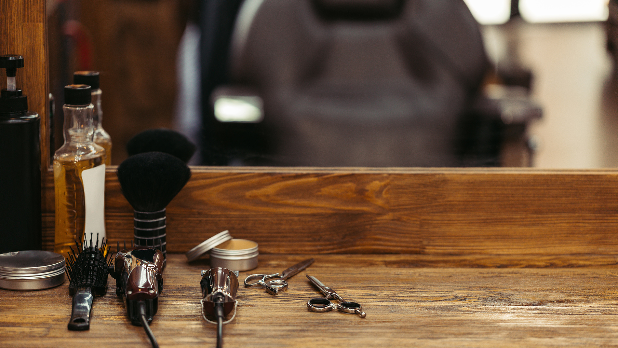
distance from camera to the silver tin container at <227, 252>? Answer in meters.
1.064 meters
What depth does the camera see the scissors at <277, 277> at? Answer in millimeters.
1042 millimeters
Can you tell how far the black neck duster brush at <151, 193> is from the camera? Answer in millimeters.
1025 millimeters
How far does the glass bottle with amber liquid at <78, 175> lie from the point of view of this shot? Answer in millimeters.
1060 millimeters
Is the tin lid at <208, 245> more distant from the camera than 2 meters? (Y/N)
N
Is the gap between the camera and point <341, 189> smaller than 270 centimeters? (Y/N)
Y
